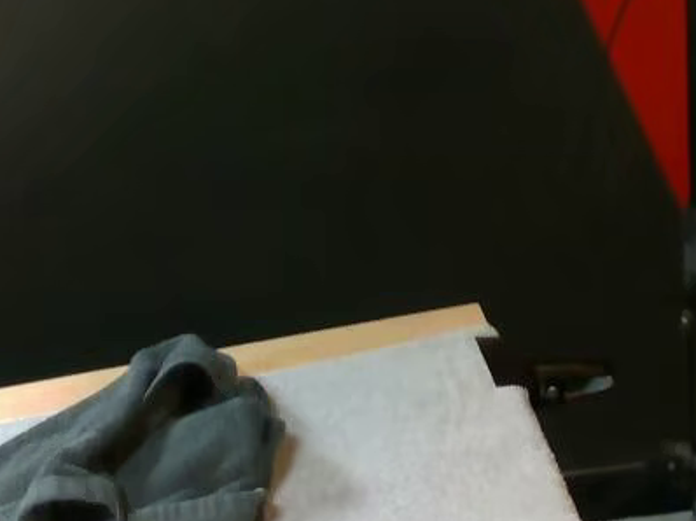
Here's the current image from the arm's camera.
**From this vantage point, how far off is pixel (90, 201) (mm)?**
approximately 1271 mm

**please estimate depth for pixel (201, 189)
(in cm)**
approximately 126.7 cm

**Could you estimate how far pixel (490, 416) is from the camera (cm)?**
approximately 70.8 cm

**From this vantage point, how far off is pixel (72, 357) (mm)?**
approximately 1357 mm

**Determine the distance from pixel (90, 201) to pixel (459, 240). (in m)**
approximately 0.448 m

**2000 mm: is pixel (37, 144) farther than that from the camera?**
no

